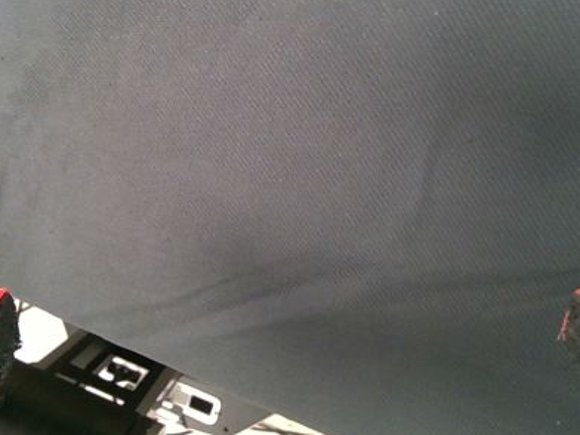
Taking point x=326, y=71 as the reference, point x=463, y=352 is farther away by 24mm.
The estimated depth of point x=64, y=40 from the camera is 144mm.
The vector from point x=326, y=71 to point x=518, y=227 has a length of 60mm.
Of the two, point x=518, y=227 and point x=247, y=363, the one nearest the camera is point x=518, y=227.
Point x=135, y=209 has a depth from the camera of 161mm.
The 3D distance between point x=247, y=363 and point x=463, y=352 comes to 62mm.
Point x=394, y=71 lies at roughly 134mm from the camera.
